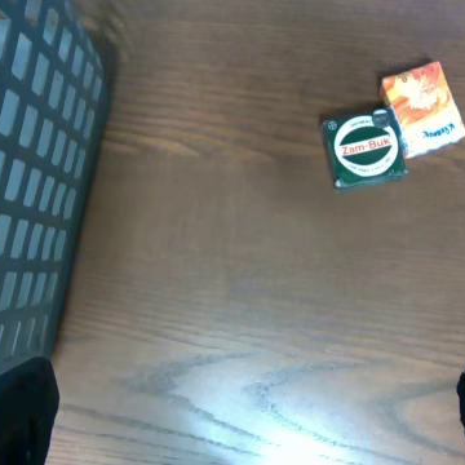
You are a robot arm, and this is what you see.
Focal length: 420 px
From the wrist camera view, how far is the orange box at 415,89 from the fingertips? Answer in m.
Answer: 0.354 m
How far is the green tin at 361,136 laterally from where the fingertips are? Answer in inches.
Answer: Right: 3.8 in
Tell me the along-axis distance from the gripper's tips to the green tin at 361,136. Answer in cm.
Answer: 30.5 cm
